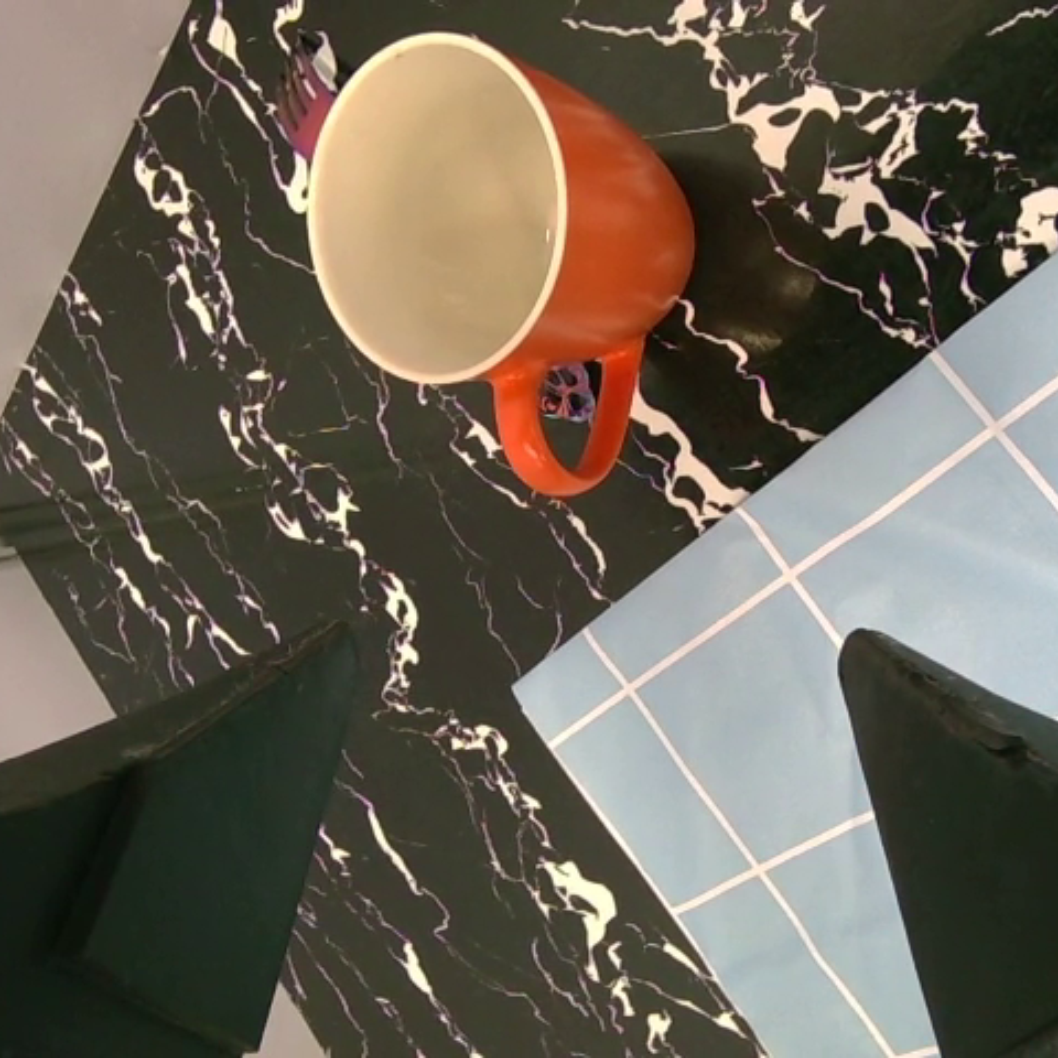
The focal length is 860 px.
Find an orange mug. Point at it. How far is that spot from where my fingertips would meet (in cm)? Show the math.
Where the fingertips would meet: pixel (598, 649), depth ≈ 14.9 cm
Orange mug: pixel (501, 236), depth ≈ 28.7 cm
Ahead = object depth - fingertip depth = 28.7 - 14.9 = 13.8 cm
Right of the fingertips ≈ -3.4 cm
Down from the fingertips ≈ -12.0 cm
Straight-line distance = sqrt(ahead^2 + right^2 + down^2) = sqrt(13.8^2 + (-3.4)^2 + (-12.0)^2) = 18.6 cm
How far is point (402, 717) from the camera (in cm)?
39.8
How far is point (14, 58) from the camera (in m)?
0.35
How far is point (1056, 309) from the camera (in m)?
0.24
